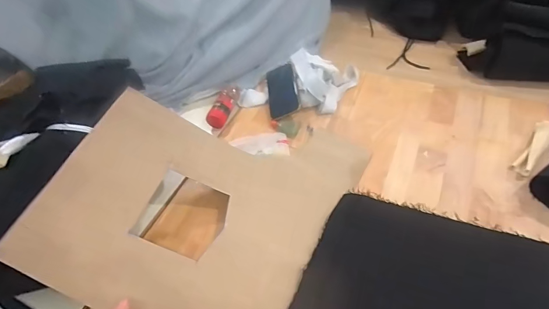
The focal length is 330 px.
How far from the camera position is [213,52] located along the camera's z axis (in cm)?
79.5

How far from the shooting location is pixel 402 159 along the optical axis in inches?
24.39

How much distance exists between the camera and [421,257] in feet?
1.483

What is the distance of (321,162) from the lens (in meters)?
0.635

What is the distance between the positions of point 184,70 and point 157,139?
26.3 cm

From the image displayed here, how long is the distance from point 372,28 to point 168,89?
1.860 ft

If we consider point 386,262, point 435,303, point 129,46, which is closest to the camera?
point 435,303

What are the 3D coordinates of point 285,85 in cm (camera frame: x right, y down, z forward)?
(2.5, -15.2, 73.5)

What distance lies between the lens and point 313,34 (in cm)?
88.5

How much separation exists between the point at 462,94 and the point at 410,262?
440 mm

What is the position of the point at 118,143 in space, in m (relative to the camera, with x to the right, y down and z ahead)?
(-0.245, -0.018, 0.544)

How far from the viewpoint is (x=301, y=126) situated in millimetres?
699

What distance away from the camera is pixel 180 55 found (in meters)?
0.778

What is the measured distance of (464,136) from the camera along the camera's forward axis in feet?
2.081

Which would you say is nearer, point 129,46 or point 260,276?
point 260,276

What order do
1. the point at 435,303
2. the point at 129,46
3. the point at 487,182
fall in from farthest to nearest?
1. the point at 129,46
2. the point at 487,182
3. the point at 435,303

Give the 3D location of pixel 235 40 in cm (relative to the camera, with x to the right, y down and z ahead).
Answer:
(-9.2, -27.6, 81.4)

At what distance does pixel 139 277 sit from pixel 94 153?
0.650ft

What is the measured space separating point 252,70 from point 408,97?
0.377 meters

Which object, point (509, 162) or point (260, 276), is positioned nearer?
point (260, 276)

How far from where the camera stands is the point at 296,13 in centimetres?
86.1

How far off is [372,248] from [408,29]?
634 millimetres

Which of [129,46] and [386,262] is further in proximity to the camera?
[129,46]
